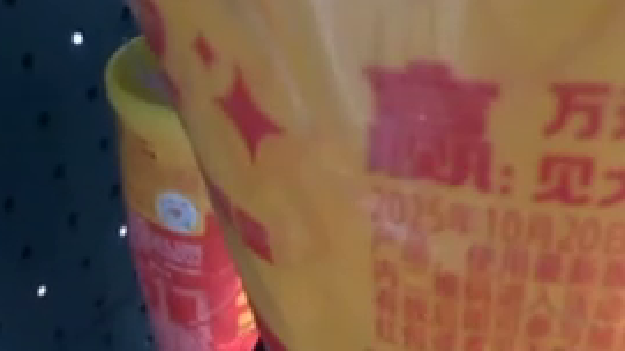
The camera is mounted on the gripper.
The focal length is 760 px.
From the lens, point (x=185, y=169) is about ten inches away.
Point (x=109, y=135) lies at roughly thirteen inches from the camera.
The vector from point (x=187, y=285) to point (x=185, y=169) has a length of two inches.
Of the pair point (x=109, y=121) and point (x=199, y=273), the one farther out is point (x=109, y=121).
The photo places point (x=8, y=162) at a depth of twelve inches.
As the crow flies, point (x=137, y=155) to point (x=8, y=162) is three inches.
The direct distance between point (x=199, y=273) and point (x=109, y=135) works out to four inches.
